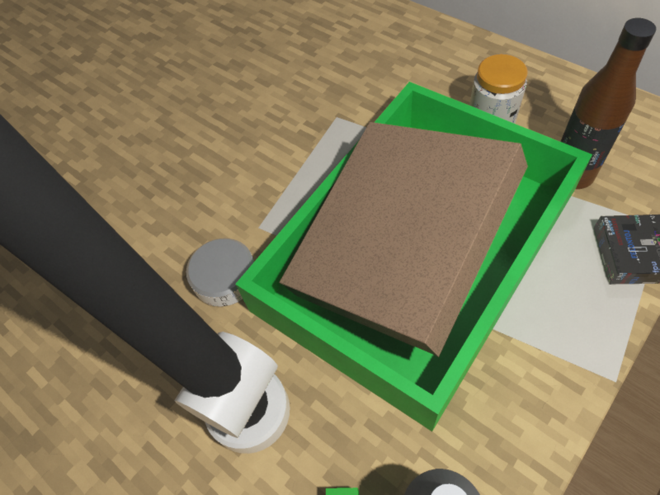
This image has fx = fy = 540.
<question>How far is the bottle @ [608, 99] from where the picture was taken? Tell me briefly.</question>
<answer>602 millimeters.</answer>
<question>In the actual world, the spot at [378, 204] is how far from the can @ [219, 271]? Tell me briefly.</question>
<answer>It's about 216 millimeters.</answer>
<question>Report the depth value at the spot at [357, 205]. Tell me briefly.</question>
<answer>That's 622 millimeters.</answer>
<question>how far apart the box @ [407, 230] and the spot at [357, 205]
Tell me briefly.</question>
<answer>76 millimeters</answer>
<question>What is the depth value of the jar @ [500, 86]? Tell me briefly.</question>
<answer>699 millimeters.</answer>
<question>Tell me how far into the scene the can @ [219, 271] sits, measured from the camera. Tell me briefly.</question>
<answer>The can @ [219, 271] sits about 669 millimeters away.</answer>
